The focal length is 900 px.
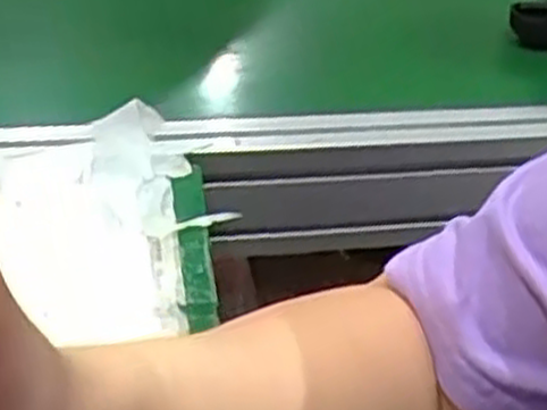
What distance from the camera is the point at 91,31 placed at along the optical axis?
896 mm

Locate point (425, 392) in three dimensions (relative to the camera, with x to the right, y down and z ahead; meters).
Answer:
(0.054, 0.067, 0.323)

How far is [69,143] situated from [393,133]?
0.635ft

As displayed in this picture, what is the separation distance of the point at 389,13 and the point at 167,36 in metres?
0.244

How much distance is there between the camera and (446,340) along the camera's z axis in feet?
1.039

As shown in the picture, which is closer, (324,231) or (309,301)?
(309,301)

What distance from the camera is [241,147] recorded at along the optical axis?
539 mm

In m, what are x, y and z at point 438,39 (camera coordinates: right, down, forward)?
(0.188, -0.188, 1.006)

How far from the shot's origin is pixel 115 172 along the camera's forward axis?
503mm

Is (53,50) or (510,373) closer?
(510,373)

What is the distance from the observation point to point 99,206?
47.4cm

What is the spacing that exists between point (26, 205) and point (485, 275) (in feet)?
0.853

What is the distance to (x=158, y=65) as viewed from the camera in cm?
102.6

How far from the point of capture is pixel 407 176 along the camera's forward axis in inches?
22.06

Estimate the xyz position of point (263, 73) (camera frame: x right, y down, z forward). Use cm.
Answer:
(-0.9, -12.3, 84.0)

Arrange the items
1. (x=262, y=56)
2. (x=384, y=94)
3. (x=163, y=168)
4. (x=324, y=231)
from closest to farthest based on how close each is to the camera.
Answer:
(x=163, y=168) → (x=324, y=231) → (x=262, y=56) → (x=384, y=94)

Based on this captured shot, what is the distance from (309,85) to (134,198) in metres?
0.444

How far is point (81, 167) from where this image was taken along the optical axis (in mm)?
495

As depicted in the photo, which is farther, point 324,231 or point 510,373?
point 324,231

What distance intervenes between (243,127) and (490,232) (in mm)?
270

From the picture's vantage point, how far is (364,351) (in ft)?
0.986

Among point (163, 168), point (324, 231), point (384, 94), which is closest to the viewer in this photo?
point (163, 168)

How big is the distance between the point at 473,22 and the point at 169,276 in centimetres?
69.7
